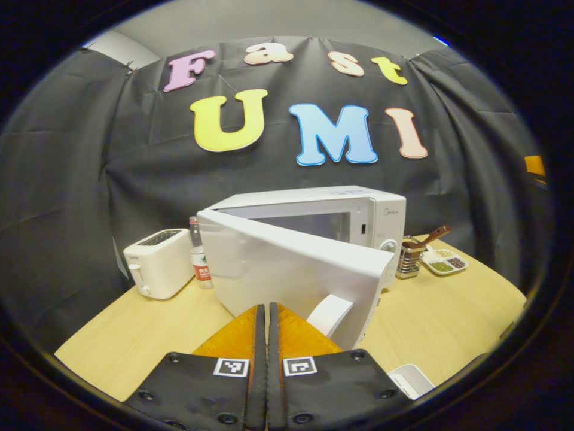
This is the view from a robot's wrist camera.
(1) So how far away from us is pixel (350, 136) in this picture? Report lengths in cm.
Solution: 71.8 centimetres
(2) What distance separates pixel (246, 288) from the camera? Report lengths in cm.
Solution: 24.7 centimetres
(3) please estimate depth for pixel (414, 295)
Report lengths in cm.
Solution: 38.3 centimetres
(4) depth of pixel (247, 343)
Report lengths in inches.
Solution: 3.3 inches
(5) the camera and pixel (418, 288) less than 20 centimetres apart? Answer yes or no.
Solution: No
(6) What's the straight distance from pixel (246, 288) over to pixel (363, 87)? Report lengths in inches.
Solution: 41.0 inches
